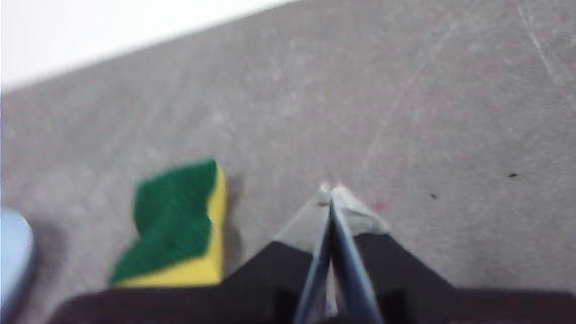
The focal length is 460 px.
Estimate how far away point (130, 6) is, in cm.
75.9
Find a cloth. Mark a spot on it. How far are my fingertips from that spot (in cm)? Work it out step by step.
Where the fingertips would meet: pixel (331, 199), depth ~ 13.4 cm
Cloth: pixel (173, 223), depth ~ 31.1 cm
Ahead = object depth - fingertip depth = 31.1 - 13.4 = 17.7 cm
Right of the fingertips ~ -10.8 cm
Down from the fingertips ~ 5.0 cm
Straight-line distance = sqrt(ahead**2 + right**2 + down**2) = sqrt(17.7**2 + (-10.8)**2 + 5.0**2) = 21.3 cm
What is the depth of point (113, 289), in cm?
5.8
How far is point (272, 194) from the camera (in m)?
0.356
